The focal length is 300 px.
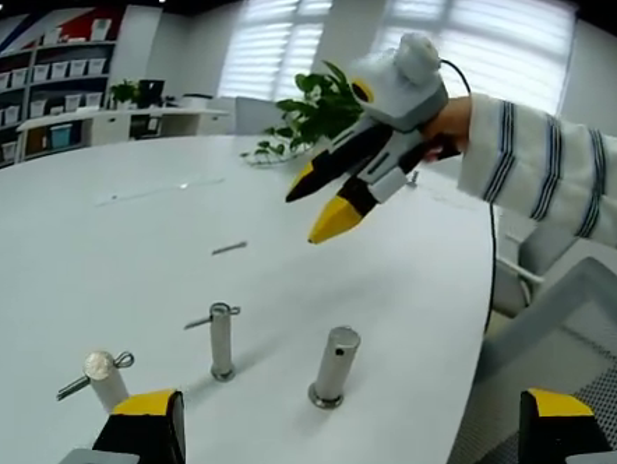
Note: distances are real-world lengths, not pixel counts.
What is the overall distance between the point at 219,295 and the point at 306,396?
0.136 metres

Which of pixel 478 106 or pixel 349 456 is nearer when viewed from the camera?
pixel 349 456

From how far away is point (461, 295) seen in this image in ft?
1.234

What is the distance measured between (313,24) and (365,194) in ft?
11.364

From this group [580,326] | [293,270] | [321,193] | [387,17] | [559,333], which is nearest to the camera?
[580,326]

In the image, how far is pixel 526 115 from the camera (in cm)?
20.0

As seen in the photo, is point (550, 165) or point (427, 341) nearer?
point (550, 165)

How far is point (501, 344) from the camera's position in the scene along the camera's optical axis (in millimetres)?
268

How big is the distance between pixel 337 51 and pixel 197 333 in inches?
122.20

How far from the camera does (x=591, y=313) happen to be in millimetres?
175

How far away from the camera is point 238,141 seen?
1.172 meters

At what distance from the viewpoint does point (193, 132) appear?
2.924 m

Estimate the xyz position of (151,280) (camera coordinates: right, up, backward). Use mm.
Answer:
(-167, -45, -279)

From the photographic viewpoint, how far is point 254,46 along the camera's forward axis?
3.345 meters

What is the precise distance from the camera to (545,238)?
105.0cm

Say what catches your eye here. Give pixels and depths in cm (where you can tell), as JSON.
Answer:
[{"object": "mesh chair", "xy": [606, 344]}, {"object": "striped sleeve", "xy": [577, 176], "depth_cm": 18.2}]

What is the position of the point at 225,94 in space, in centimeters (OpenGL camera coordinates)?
(-120.8, 195.1, -376.0)

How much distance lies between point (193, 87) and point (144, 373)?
506.6cm
